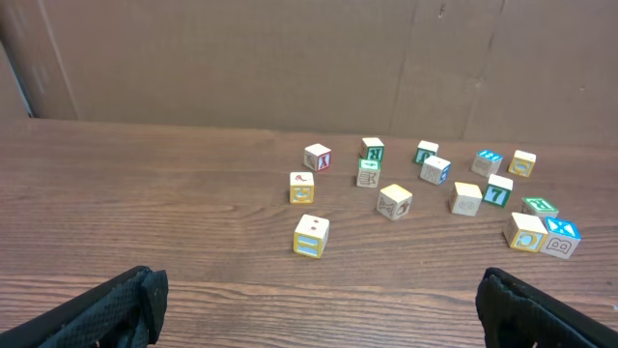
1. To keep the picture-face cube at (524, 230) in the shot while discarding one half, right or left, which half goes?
left
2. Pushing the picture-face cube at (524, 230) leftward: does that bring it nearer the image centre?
yes
